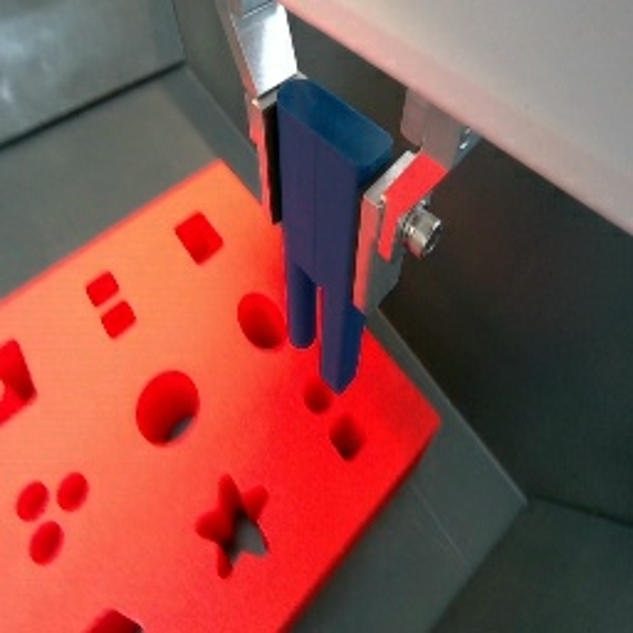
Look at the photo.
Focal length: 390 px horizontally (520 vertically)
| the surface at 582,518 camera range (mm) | 218 |
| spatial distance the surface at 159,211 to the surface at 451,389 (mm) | 238 |
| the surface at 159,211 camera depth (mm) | 292 |
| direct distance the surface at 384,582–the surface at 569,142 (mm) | 220 |
